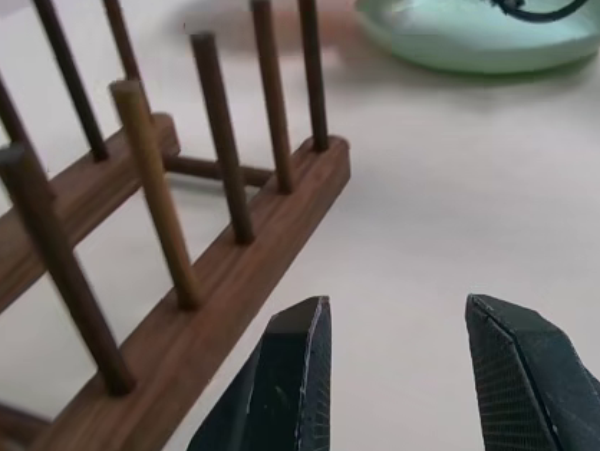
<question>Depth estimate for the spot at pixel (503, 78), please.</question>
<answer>Around 36.3cm</answer>
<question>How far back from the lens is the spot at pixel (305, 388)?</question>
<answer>Around 6.9cm</answer>
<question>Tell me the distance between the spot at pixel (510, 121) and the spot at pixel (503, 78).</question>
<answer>Around 6.1cm</answer>
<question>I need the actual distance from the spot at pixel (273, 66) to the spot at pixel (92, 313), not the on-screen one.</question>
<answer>Around 11.6cm</answer>
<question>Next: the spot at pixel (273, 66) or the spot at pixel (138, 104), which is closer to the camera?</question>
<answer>The spot at pixel (138, 104)</answer>
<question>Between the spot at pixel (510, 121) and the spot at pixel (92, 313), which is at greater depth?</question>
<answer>The spot at pixel (510, 121)</answer>
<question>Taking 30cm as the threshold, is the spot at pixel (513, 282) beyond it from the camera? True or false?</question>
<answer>False</answer>
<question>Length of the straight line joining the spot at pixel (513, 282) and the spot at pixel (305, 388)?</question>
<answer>Around 16.5cm</answer>
